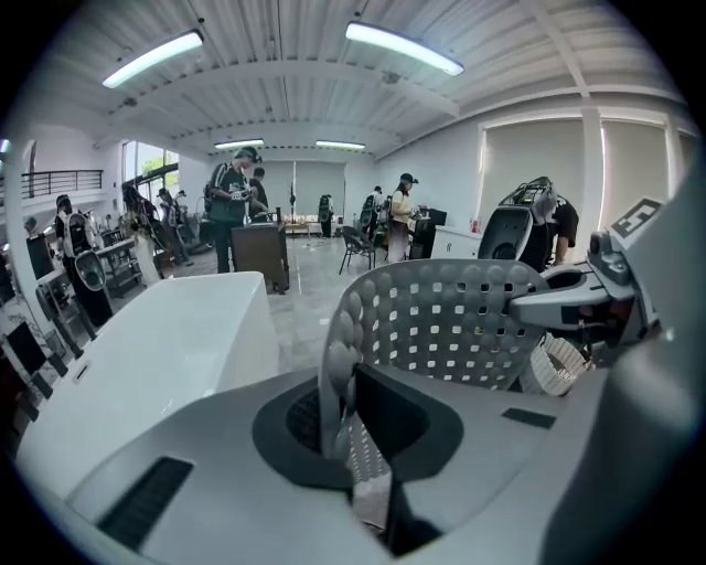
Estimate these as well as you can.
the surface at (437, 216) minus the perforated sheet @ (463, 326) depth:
2.45m
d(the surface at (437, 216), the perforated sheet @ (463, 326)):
3.04m
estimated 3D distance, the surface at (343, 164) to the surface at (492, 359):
5.41m
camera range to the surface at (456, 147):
2.13m
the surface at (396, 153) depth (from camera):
3.59m
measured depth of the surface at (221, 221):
1.45m
